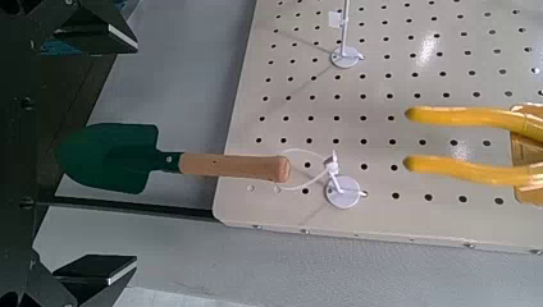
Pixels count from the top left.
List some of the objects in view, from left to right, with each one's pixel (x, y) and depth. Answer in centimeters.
green garden trowel: [110, 156]; 23.5 cm
white metal hook: [345, 56]; 34.2 cm
white pegboard: [437, 53]; 32.3 cm

